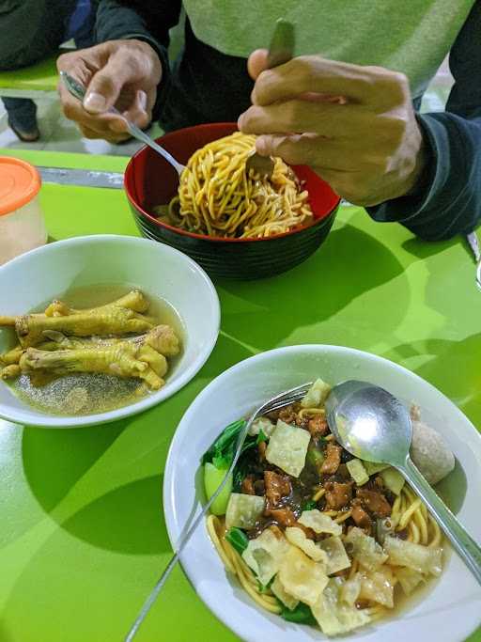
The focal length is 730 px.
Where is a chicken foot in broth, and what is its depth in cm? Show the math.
Pixel: (81, 323)
Edges: (0, 321), (152, 320)
Apparent size = sqrt((152 - 0)^2 + (321 - 320)^2) = 152 px
Physical size ≈ 10.5 cm
Depth = focal length * physical size / apparent size = 730 * 10.5 / 152 = 50.4 cm
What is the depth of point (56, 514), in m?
0.432
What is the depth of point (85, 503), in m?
0.437
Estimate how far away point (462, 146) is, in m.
0.520
